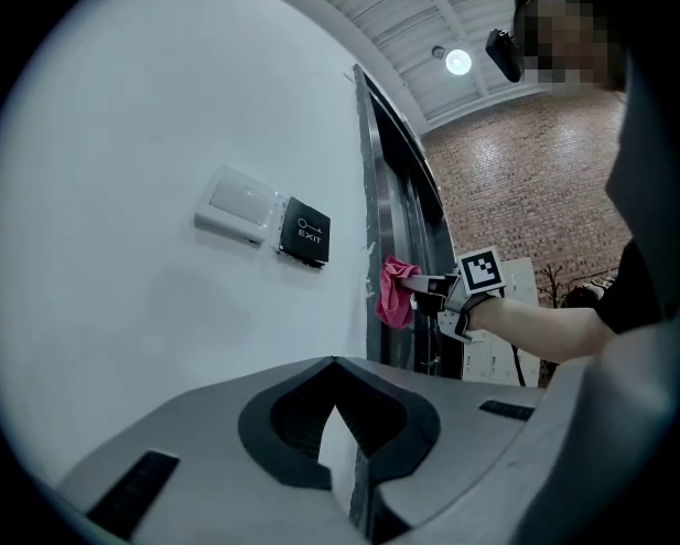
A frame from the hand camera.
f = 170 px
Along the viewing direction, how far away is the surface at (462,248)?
Its depth is about 2200 mm.
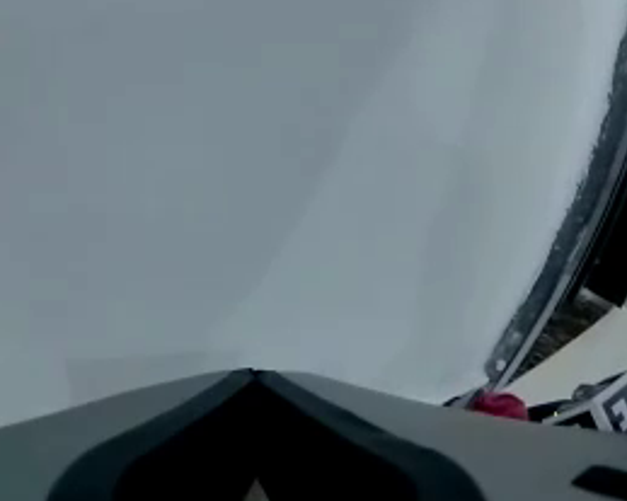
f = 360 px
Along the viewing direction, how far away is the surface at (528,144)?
Its depth is about 285 mm.
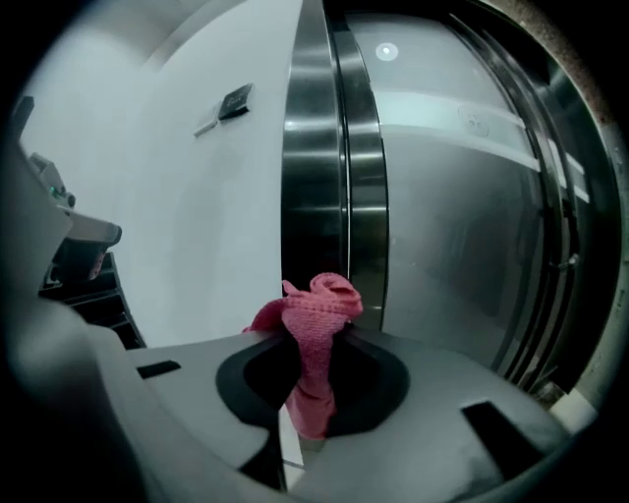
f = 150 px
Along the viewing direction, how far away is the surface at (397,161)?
Its depth is about 326 mm.
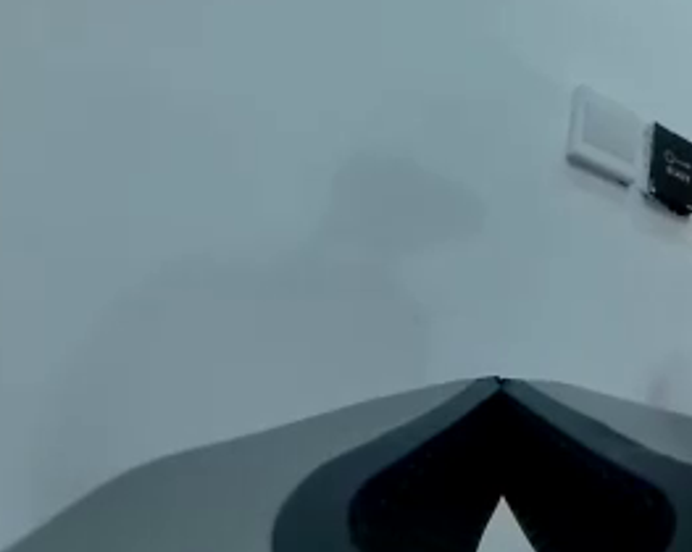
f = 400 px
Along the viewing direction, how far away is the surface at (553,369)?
Its depth is about 290 mm.
